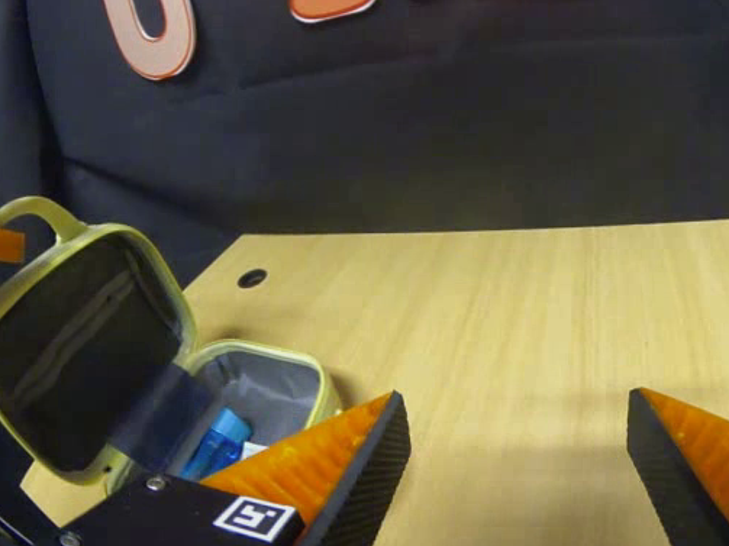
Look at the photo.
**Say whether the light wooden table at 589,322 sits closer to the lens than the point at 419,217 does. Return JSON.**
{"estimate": true}

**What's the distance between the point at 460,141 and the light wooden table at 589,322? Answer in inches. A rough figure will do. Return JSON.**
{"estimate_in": 12}

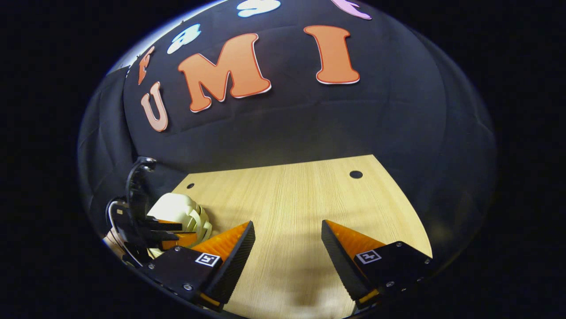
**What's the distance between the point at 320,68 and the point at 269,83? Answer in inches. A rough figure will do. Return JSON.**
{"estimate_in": 7}

